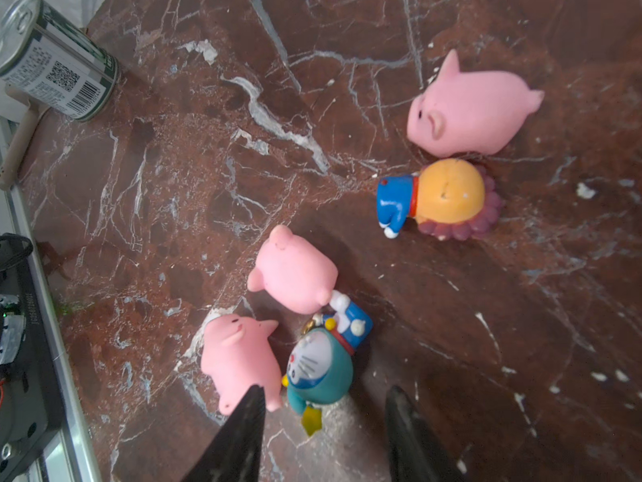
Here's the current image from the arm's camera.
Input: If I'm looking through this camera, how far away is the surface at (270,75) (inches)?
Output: Somewhere near 7.6in.
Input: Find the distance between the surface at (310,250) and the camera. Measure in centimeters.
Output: Approximately 12.7cm.
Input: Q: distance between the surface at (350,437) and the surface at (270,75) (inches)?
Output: Approximately 8.3in.
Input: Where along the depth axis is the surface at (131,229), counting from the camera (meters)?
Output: Maybe 0.213m.
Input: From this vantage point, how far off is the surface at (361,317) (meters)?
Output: 0.116m.
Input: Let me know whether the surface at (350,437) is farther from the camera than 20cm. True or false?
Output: False
